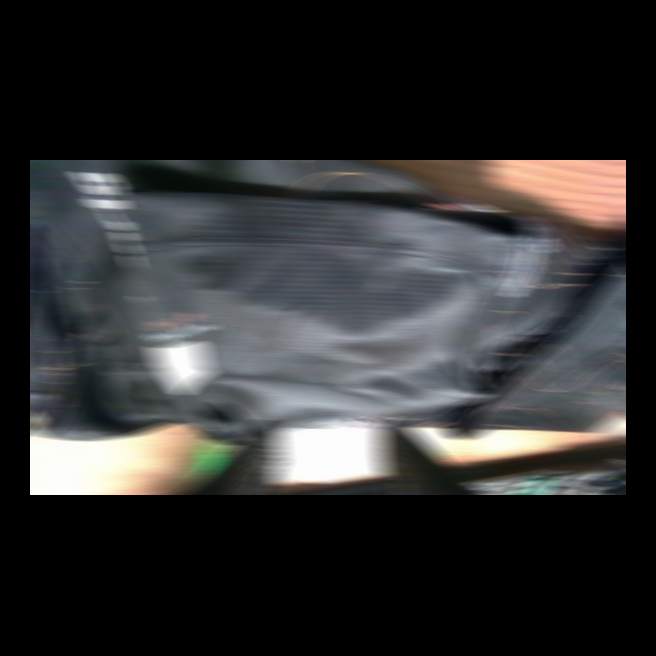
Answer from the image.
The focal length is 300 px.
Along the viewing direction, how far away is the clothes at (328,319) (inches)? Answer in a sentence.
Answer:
It's about 6.4 inches away.
